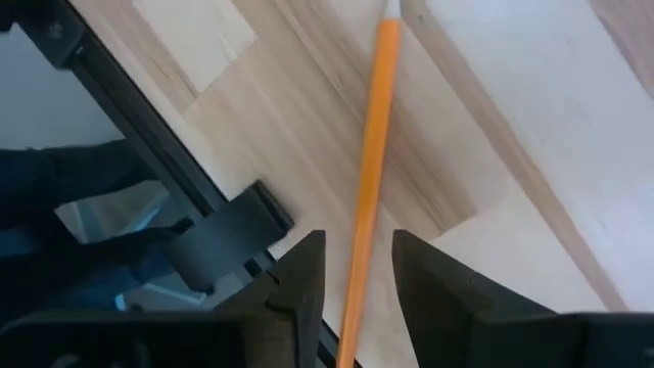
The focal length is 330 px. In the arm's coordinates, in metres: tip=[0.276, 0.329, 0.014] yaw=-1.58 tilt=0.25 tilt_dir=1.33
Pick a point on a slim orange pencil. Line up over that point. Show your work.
Slim orange pencil: pixel (369, 175)
Going straight down, the gripper lands at: (368, 219)
Error right in the image ≈ 0.000 m
Error up in the image ≈ 0.017 m
Image right, in the arm's axes = (cos(yaw), sin(yaw)) = (cos(-1.58), sin(-1.58)) = (-0.009, -1.000)
Image up, in the arm's axes = (-sin(yaw), cos(yaw)) = (1.000, -0.009)
Move = error right × image right + error up × image up = 0.000 × (-0.009, -1.000) + 0.017 × (1.000, -0.009) = (0.017, 0.000) m
Target = tip + move = (0.276, 0.329) + (0.017, 0.000) = (0.293, 0.329) m
Distance to move = √(0.017² + 0.000²) = 0.017 m
Lined up before moving (within 0.02 m)? 0.017 < 0.02, so yes
